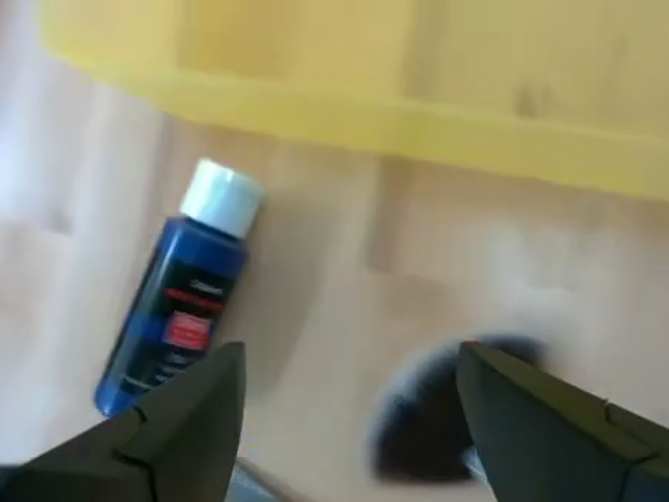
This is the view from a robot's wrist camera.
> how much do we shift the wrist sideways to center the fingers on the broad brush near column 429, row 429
3 centimetres right
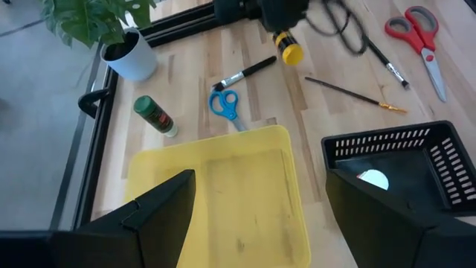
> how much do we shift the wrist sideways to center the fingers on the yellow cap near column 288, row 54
7 centimetres right
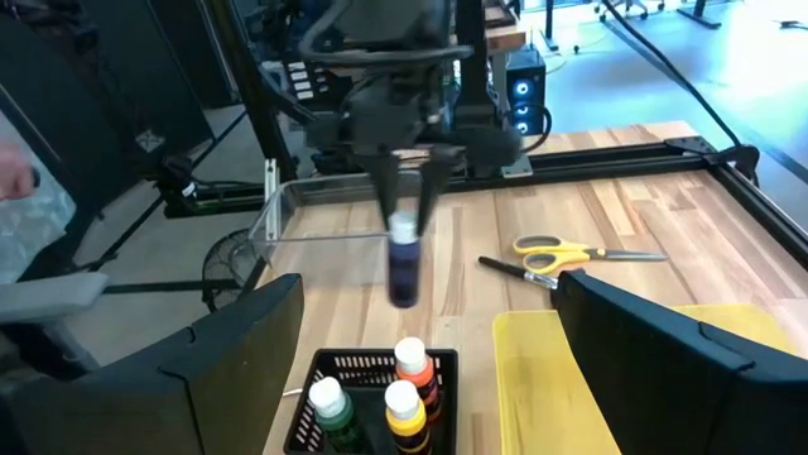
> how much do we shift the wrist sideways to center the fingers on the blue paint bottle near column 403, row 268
1 centimetre left
